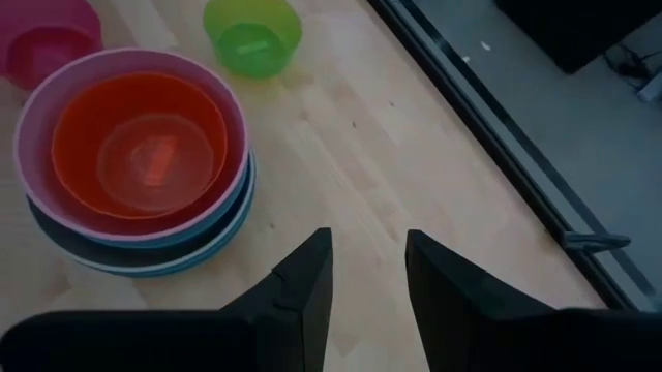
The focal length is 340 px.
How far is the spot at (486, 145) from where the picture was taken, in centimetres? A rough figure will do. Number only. 50
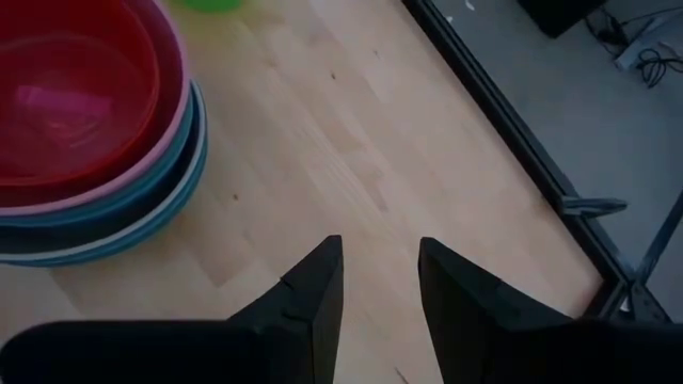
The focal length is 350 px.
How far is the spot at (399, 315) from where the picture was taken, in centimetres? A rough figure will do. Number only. 35
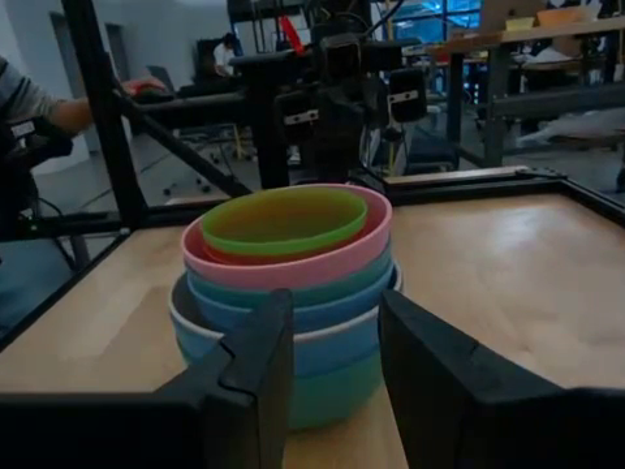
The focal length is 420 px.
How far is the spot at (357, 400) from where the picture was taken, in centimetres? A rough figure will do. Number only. 28
